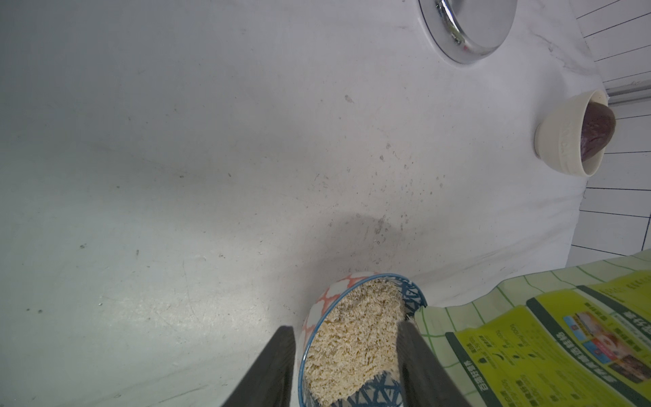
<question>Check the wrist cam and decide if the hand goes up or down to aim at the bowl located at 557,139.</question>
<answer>Shift up.</answer>
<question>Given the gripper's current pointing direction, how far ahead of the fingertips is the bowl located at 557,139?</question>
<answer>Something like 0.263 m.</answer>
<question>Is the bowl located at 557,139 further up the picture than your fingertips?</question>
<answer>Yes.</answer>
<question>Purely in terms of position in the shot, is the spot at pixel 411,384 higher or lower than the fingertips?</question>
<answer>In the shot, the spot at pixel 411,384 appears lower than the fingertips.</answer>
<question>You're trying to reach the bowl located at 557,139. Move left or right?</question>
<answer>Right, no doubt.</answer>
